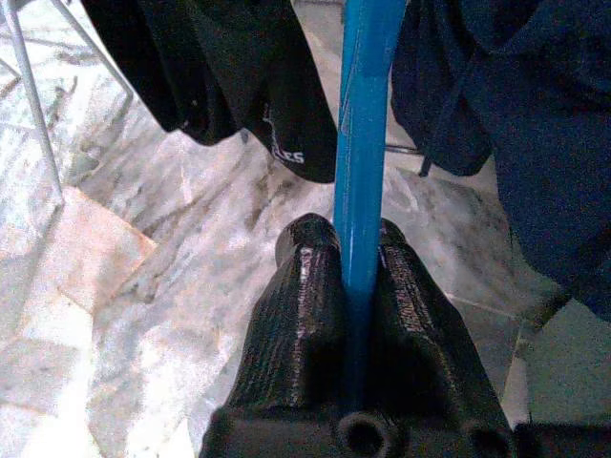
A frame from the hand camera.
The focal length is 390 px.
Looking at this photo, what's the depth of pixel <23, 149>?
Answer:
102.4 cm
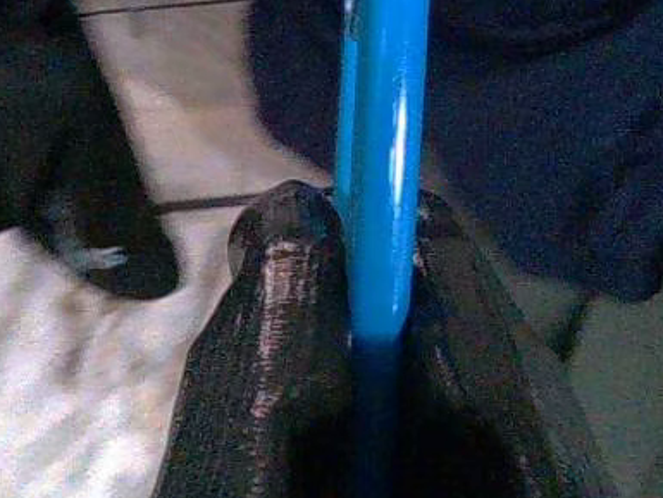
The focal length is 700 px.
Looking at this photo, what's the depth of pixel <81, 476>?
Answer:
81.8 cm
